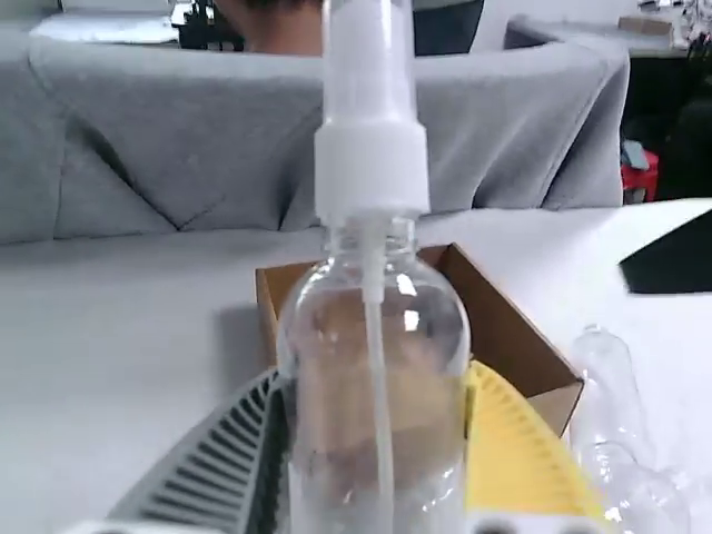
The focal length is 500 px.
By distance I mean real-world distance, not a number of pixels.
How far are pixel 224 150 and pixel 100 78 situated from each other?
0.323 ft

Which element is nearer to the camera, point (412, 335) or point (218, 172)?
point (412, 335)

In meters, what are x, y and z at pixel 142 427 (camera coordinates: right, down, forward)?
(-0.127, 0.094, 0.298)

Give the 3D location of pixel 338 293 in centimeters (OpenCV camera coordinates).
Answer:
(-0.4, 0.5, 9.7)

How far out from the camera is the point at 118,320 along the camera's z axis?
14.79 inches

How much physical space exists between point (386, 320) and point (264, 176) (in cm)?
35.4

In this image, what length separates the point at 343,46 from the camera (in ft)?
0.32

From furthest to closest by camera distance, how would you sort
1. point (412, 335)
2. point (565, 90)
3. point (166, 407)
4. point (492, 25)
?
point (492, 25) > point (565, 90) > point (166, 407) > point (412, 335)

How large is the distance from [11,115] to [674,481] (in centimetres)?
46.2

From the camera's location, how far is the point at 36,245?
0.46 m

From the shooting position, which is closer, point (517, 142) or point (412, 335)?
point (412, 335)

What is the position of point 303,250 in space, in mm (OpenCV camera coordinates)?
(-50, -16, 459)

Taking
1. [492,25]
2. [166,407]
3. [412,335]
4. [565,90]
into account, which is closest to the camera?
[412,335]

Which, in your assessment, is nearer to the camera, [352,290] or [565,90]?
[352,290]

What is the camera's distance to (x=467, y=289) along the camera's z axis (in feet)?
1.17

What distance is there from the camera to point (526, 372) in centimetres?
30.6

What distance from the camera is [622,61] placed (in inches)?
16.76

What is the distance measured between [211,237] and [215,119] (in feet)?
0.46

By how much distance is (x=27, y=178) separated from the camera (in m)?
0.38

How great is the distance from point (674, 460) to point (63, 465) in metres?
0.34

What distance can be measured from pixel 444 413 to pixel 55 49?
1.079ft

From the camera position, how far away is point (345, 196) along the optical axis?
0.306 ft

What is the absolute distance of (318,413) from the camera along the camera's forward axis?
0.10 metres
